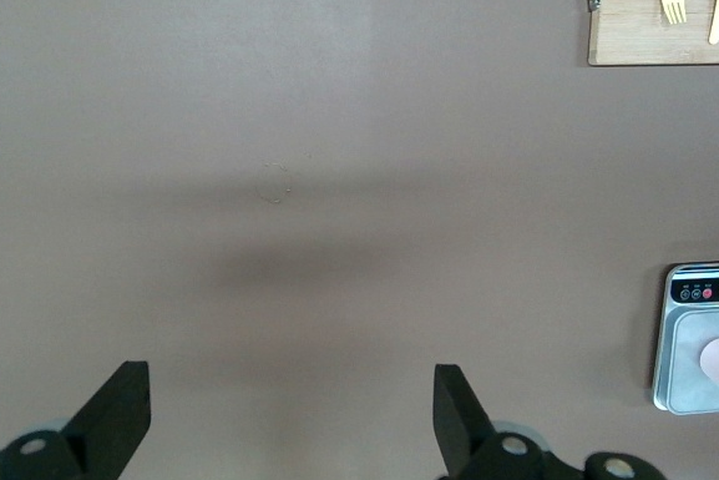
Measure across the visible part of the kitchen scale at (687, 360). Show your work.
Actual span ≈ 19.8 cm
Edges: (685, 264), (685, 414)
Span in the image = 414 - 264 = 150 px
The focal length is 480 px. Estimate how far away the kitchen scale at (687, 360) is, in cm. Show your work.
Depth = focal length × actual span / span in the image = 480 × 19.8 / 150 = 63.4 cm
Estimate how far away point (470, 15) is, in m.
0.530
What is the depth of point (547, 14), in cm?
53.5
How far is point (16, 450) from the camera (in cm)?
10.2
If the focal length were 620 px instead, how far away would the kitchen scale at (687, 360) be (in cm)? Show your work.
Depth = focal length × actual span / span in the image = 620 × 19.8 / 150 = 81.8 cm
